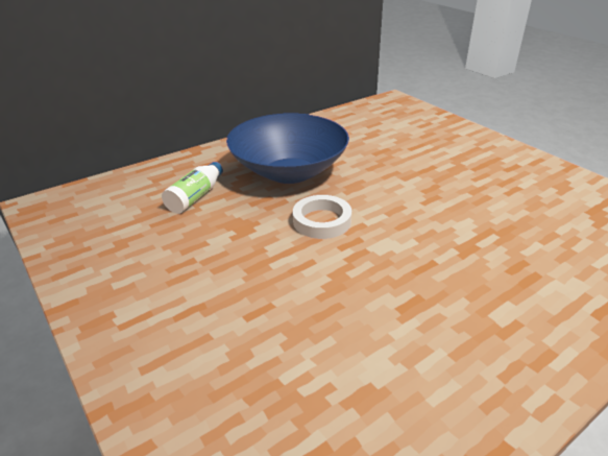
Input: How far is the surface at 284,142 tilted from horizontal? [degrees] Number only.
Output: 42
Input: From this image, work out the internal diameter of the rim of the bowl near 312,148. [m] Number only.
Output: 0.240
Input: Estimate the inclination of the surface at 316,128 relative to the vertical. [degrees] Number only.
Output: 37
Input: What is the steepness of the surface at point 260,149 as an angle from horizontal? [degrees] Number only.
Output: 42
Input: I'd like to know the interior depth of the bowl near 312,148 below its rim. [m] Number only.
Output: 0.074
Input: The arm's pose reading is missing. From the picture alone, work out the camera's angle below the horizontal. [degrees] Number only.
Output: 36
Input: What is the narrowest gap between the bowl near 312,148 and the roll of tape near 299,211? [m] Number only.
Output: 0.045
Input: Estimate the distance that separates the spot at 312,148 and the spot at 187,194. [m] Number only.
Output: 0.306
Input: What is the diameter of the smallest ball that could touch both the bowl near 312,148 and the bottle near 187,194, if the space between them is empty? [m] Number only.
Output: 0.038
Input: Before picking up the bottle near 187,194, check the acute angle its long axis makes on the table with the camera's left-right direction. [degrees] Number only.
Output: 63
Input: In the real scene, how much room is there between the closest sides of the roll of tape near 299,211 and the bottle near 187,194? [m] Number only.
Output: 0.184
